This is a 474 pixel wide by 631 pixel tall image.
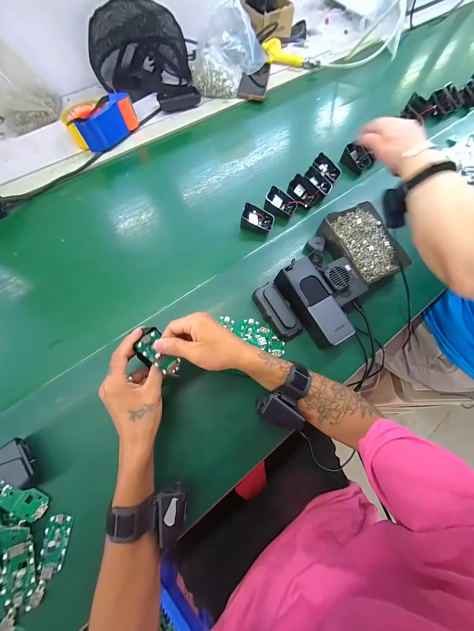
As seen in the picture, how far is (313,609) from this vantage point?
12.04 inches

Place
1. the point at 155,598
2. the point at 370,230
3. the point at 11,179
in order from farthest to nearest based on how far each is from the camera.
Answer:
1. the point at 11,179
2. the point at 370,230
3. the point at 155,598

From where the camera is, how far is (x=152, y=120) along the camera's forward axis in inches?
23.51

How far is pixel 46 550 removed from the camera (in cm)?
30.0

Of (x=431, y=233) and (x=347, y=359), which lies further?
(x=347, y=359)

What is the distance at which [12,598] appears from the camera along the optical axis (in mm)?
280

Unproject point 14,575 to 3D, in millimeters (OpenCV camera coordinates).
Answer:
(-273, 319, 283)

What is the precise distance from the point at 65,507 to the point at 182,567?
284 millimetres

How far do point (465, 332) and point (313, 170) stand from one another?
1.554ft

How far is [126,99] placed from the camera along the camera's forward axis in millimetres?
528

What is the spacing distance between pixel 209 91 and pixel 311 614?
1067mm

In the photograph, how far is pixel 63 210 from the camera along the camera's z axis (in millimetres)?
502

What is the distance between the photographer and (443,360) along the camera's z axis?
52.2cm

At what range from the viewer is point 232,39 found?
54.8 cm

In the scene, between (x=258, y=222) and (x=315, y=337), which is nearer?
(x=315, y=337)

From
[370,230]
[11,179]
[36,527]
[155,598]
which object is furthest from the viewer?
[11,179]

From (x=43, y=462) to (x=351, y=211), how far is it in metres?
0.680

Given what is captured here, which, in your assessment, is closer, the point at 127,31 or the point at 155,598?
the point at 155,598

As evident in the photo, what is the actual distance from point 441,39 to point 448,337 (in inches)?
55.23

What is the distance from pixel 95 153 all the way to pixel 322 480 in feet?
2.899

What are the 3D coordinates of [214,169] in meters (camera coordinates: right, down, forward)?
(-0.053, -0.351, 0.555)

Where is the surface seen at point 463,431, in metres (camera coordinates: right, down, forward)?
(1.043, 0.535, 1.060)

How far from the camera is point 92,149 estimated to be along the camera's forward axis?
1.769ft
